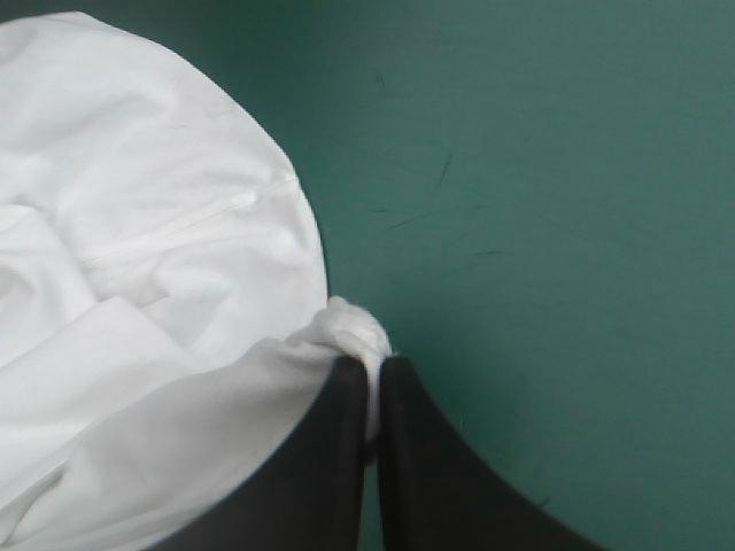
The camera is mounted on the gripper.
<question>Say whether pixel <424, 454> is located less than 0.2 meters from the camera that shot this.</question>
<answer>yes</answer>
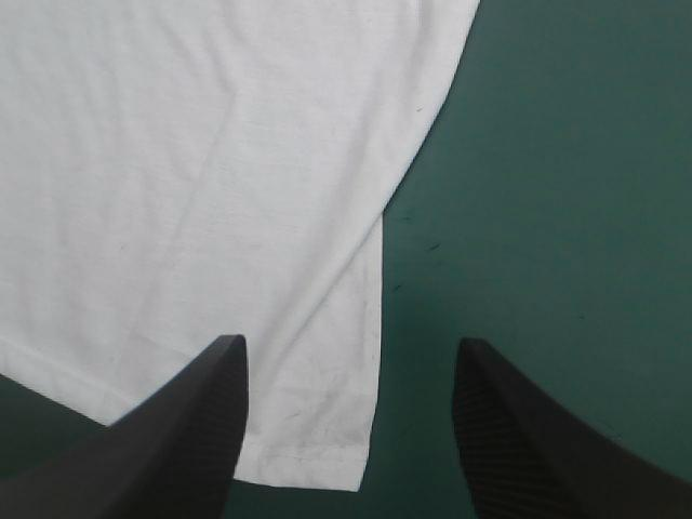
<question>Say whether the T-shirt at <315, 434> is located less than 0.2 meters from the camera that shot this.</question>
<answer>no</answer>
